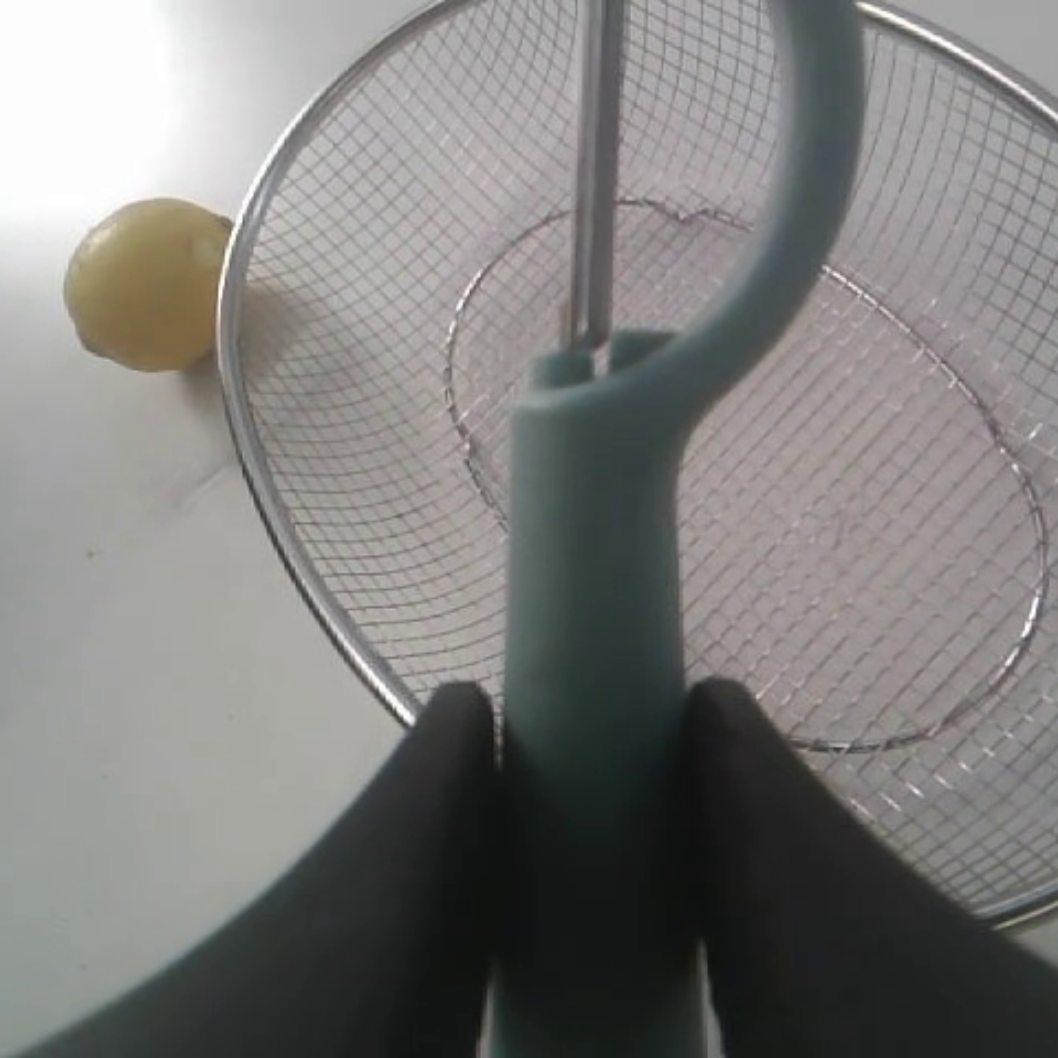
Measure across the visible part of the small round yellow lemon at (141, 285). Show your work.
Physical span ≈ 6.2 cm
Edges: (130, 366), (155, 198)
Span in pixels = √((155 − 130)² + (366 − 198)²) = 170 px
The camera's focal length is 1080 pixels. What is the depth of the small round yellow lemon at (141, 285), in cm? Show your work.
Distance = focal length × physical span ÷ span in pixels = 1080 × 6.2 ÷ 170 = 39.4 cm
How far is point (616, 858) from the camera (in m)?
0.08
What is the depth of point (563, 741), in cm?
10.0
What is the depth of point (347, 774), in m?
0.34
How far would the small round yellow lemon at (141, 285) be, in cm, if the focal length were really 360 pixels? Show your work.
Distance = focal length × physical span ÷ span in pixels = 360 × 6.2 ÷ 170 = 13.1 cm
